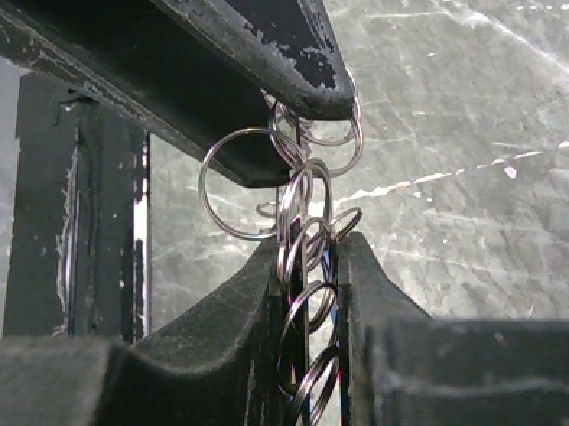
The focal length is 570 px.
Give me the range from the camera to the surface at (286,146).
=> 5.1 in
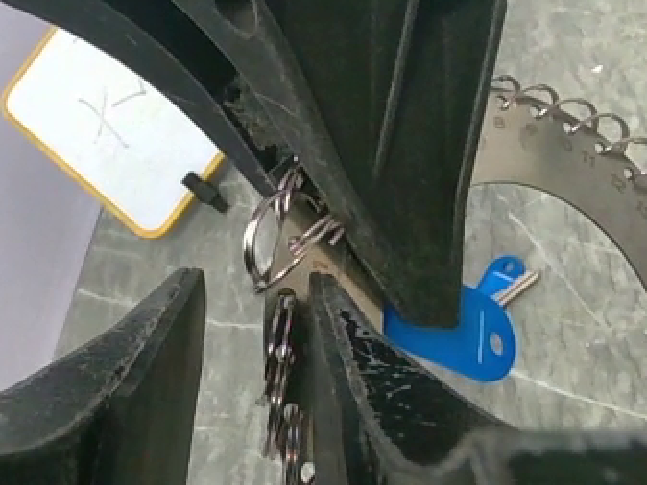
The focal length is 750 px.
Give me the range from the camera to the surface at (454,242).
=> 6.7 in
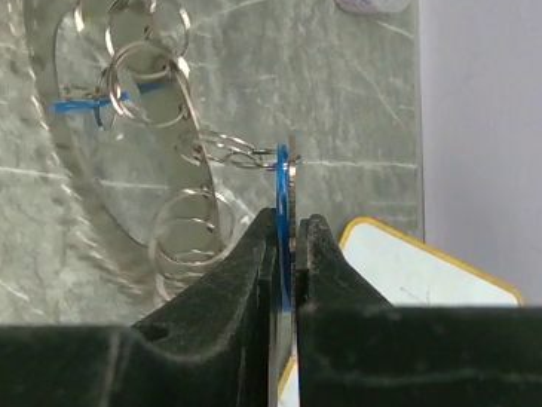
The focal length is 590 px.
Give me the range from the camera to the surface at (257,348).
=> 2.6 in
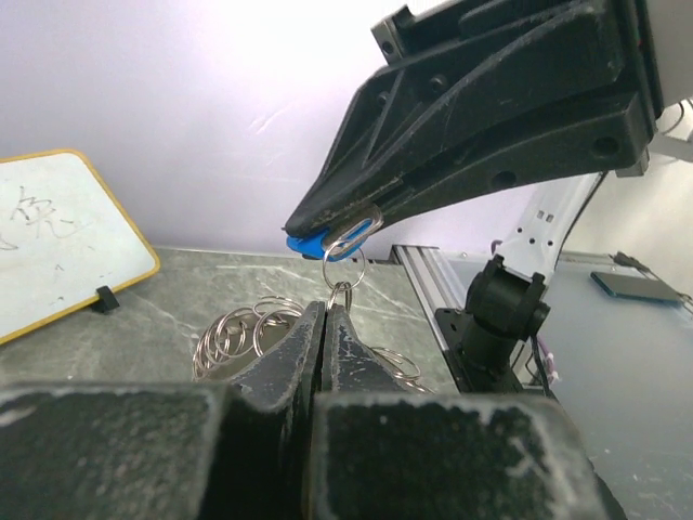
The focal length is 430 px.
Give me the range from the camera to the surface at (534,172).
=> 5.8 in
